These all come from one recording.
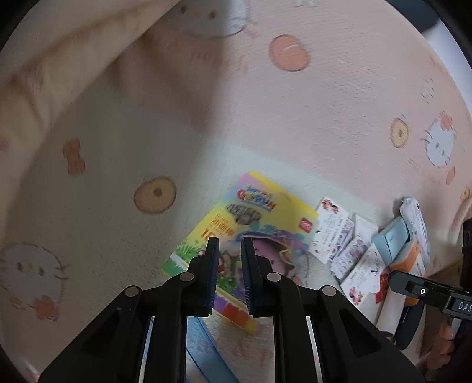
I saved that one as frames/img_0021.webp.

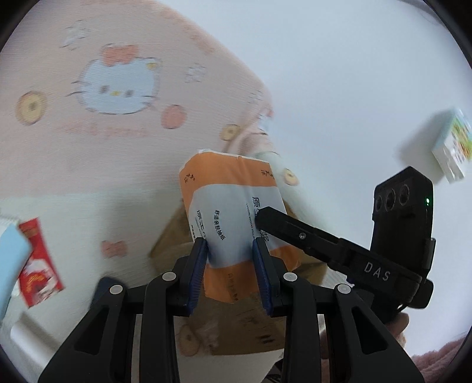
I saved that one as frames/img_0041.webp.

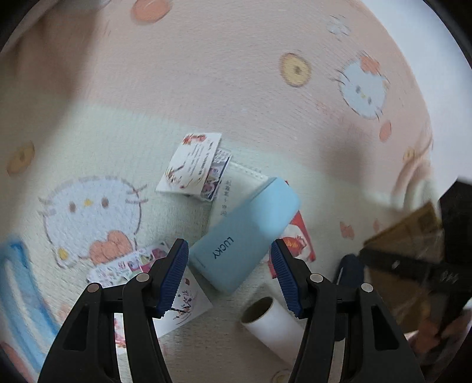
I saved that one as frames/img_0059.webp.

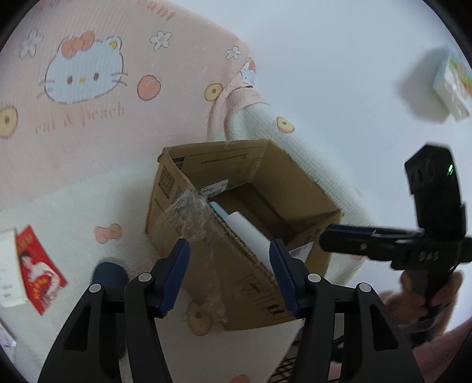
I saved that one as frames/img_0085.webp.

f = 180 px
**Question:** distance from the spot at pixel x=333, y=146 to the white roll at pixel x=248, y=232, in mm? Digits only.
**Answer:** 427

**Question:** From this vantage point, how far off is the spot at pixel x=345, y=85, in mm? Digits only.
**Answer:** 370

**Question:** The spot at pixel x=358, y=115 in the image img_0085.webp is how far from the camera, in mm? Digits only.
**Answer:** 381

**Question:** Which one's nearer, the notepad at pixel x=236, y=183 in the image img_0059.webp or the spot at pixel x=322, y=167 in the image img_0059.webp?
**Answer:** notepad at pixel x=236, y=183 in the image img_0059.webp

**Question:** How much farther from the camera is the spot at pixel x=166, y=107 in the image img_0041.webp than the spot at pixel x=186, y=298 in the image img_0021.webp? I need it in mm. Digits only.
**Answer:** 304

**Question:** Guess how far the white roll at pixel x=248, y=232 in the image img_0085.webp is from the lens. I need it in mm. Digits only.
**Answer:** 188

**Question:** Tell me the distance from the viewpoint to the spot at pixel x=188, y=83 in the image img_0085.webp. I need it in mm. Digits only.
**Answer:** 404

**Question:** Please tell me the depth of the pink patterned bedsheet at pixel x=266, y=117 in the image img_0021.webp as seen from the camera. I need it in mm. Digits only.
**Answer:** 241

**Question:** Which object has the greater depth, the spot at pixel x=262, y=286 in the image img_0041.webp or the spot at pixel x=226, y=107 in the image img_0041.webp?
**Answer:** spot at pixel x=226, y=107 in the image img_0041.webp

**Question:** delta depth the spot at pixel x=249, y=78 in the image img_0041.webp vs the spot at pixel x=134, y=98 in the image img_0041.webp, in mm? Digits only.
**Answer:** 185

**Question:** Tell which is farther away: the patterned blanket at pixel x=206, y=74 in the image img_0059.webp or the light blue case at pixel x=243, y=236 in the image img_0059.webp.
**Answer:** patterned blanket

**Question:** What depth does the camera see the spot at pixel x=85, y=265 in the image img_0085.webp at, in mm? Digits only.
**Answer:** 202

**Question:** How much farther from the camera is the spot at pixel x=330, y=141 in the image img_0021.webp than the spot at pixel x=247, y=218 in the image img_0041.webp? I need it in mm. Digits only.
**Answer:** 122

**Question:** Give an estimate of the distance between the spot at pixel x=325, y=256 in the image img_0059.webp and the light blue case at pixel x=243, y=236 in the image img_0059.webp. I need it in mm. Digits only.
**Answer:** 173

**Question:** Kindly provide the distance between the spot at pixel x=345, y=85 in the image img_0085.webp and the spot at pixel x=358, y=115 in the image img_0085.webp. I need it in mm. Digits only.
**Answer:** 94

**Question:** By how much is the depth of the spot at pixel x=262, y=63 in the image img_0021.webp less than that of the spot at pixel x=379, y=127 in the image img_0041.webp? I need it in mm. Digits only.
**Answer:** 202

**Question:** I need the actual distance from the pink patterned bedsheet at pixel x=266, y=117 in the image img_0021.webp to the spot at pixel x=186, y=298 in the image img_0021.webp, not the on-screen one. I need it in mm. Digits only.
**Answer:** 244

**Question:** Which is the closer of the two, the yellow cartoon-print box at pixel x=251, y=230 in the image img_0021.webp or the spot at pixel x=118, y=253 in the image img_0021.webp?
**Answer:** spot at pixel x=118, y=253 in the image img_0021.webp

